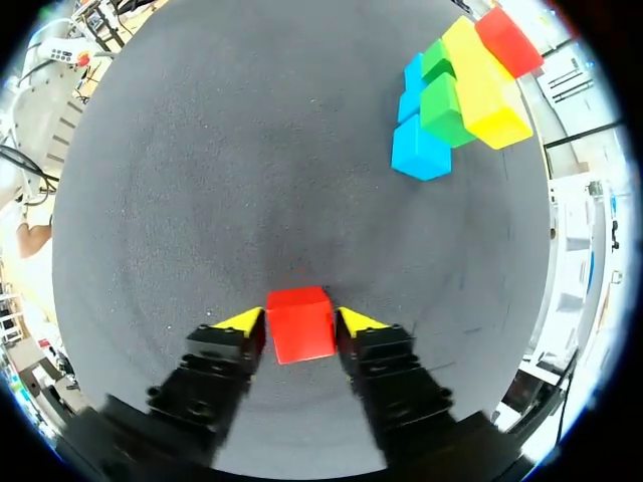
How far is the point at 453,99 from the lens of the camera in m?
0.072

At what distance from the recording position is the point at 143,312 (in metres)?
0.106

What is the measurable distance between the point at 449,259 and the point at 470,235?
1.26 inches

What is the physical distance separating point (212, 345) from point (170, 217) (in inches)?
3.31

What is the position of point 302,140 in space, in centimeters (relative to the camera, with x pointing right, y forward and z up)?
(-0.3, 12.0, 5.7)

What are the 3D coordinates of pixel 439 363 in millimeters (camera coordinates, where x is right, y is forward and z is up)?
(114, 134, -112)

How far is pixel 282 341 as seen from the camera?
0.089 m

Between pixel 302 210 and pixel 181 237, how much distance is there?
0.075 metres

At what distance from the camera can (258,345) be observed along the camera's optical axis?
0.288 ft

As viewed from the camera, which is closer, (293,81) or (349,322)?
(349,322)

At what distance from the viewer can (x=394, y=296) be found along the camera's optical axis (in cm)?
12.7

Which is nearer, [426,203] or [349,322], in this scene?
[349,322]

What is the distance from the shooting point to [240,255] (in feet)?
0.378

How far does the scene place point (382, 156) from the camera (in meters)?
0.126

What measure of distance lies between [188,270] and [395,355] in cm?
11.6

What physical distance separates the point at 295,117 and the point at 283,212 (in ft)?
0.200

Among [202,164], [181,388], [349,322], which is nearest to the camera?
[181,388]

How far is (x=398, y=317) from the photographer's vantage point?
0.127 m

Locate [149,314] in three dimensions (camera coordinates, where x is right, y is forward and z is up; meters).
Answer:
(-0.108, 0.106, -0.055)

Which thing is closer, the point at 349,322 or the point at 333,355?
the point at 349,322

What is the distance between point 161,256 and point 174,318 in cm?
4.1

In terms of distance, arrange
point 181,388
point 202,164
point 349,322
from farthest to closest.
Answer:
point 202,164, point 349,322, point 181,388

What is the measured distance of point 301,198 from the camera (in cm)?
11.9
